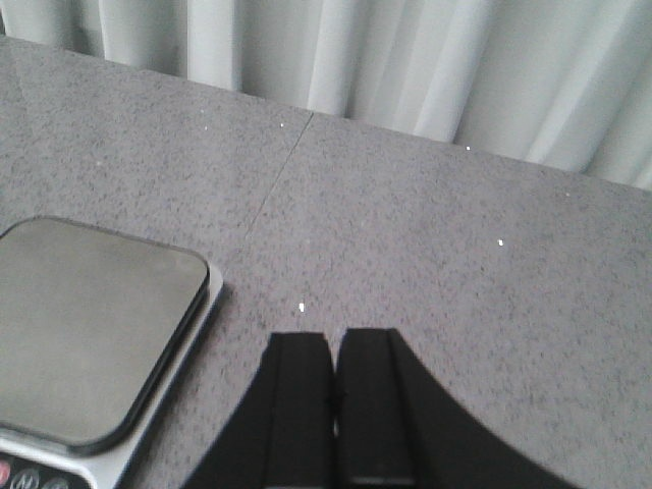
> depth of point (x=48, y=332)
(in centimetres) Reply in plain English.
The depth of point (x=48, y=332) is 27.9 cm.
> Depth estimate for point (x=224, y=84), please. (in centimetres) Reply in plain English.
Point (x=224, y=84) sits 61.1 cm from the camera.
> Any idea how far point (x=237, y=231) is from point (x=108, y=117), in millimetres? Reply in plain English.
Going straight from point (x=237, y=231) to point (x=108, y=117) covers 221 mm.
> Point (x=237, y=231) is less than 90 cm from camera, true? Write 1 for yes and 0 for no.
1
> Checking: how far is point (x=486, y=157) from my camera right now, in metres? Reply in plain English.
The camera sees point (x=486, y=157) at a depth of 0.597 m.
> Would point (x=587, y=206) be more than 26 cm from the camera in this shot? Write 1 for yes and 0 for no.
1
